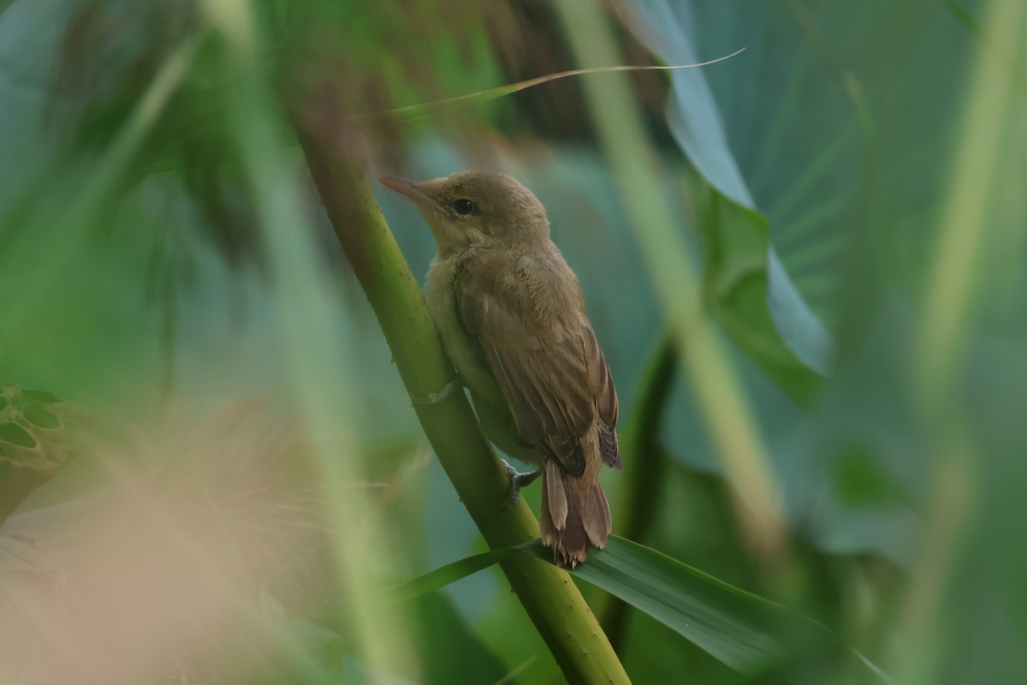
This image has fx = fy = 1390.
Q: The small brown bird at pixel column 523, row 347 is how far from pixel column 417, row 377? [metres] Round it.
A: 0.04
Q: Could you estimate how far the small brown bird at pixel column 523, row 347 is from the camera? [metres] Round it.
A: 0.42
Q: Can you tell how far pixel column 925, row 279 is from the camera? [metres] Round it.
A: 0.46
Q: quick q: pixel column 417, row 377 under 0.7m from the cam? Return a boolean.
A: true
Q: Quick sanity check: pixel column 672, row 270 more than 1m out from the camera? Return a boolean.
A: false
